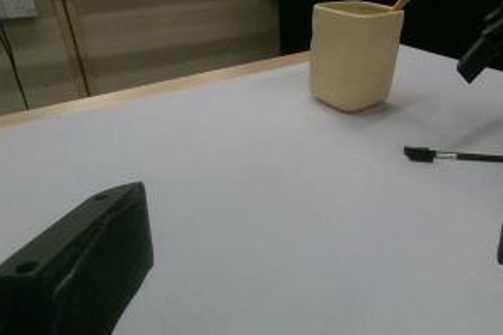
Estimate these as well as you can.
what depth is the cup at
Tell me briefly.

It's 39.5 cm away.

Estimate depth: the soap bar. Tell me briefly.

I can't tell, because I don't see any soap bar.

